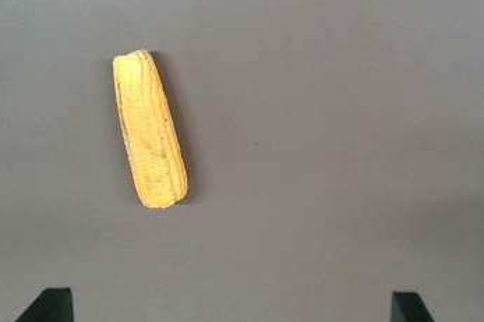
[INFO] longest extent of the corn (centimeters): 15
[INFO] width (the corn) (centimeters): 5
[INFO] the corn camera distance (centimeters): 51
